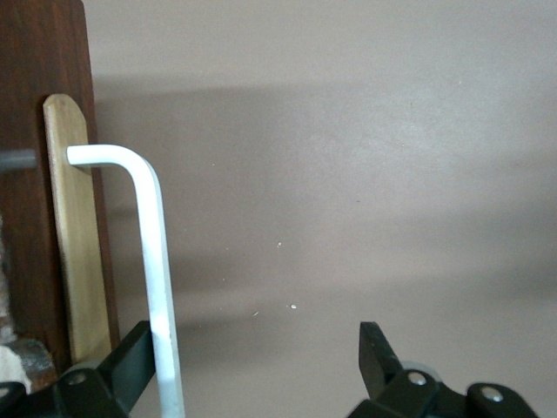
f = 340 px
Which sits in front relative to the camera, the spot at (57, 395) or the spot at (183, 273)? the spot at (57, 395)
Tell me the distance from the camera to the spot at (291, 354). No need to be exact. ~11 in
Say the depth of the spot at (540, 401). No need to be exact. ~12 in
